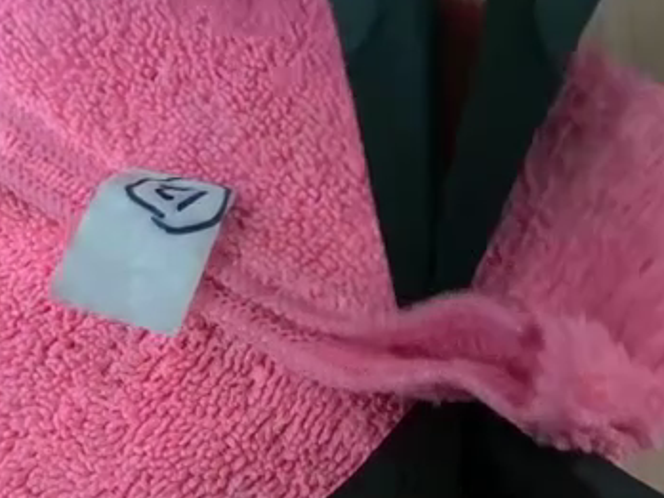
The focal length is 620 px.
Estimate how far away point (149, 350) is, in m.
0.115
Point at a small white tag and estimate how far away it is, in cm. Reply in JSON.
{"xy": [130, 271], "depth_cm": 11.0}
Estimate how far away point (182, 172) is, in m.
0.120
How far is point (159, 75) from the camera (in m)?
0.124
